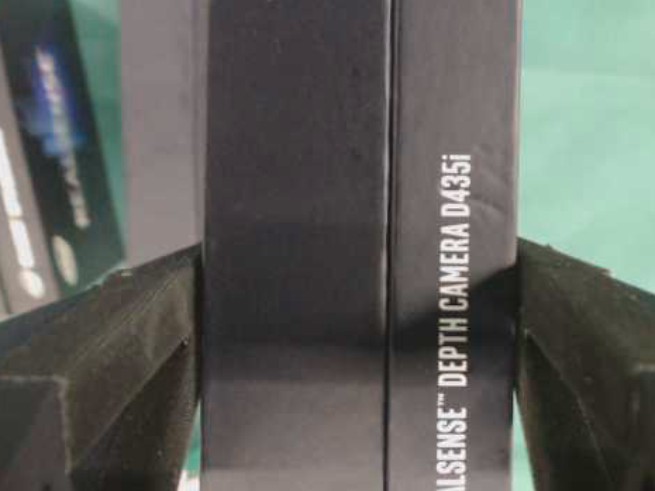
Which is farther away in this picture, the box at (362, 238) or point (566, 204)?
It would be point (566, 204).

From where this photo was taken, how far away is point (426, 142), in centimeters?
Estimated at 12.9 cm.

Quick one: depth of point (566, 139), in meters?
Somewhere near 0.452 m.

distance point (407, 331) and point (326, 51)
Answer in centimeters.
Around 4.1 cm.

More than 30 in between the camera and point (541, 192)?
No.

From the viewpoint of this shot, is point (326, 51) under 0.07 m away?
No.

